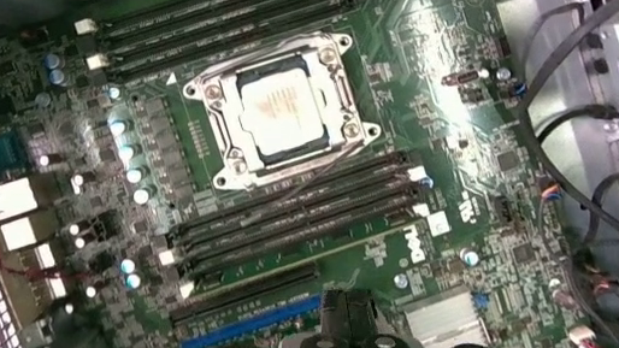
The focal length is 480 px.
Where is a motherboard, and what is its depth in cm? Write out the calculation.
Location: (277, 128)
Opposite edges: (64, 260), (516, 133)
Span in the image = √((516 - 64)² + (260 - 133)²) = 470 px
Actual span ≈ 28.1 cm
Distance from the camera = focal length × actual span / span in the image = 480 × 28.1 / 470 = 28.7 cm
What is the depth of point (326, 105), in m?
0.279
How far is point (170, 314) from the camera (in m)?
0.282
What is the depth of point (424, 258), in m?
0.293
